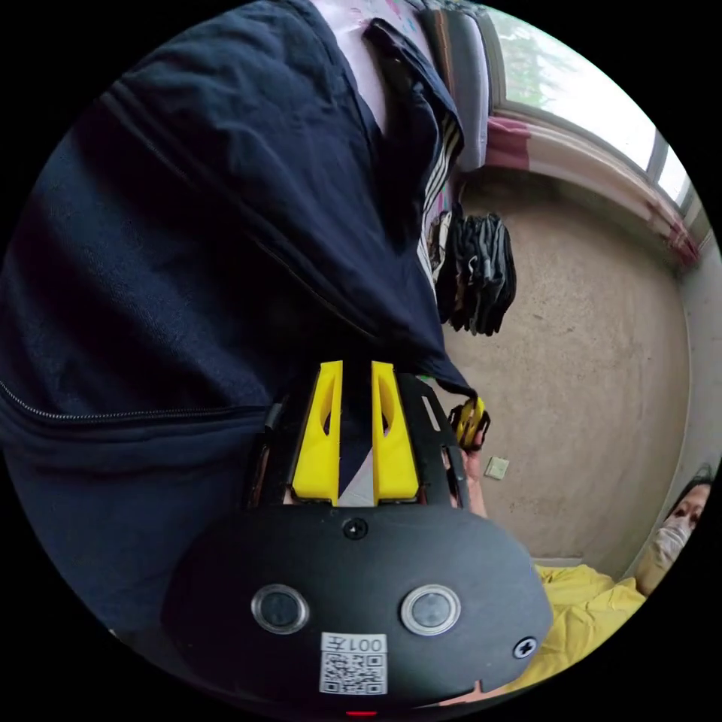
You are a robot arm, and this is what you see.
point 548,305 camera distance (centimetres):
85
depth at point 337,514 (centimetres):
5
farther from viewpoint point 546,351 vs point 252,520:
point 546,351
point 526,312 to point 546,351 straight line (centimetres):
23
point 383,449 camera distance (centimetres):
8
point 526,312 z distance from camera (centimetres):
90
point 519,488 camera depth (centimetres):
76
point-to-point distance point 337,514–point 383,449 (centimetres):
3
